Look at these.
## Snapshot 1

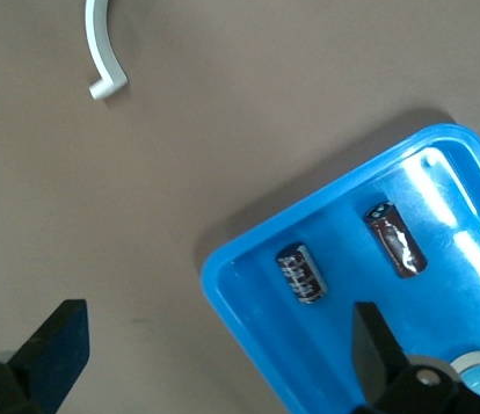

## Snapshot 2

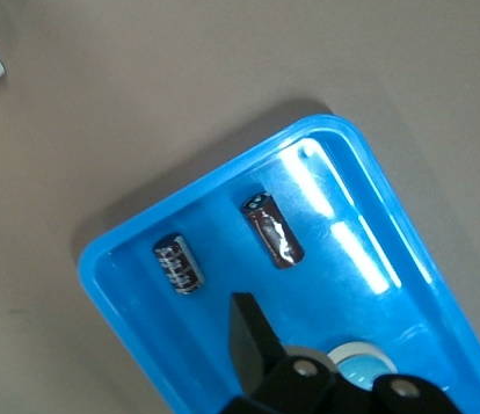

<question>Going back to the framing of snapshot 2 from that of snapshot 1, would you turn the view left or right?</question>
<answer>right</answer>
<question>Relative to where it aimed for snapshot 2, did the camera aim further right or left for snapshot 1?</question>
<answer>left</answer>
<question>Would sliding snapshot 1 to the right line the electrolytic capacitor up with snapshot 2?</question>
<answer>no</answer>
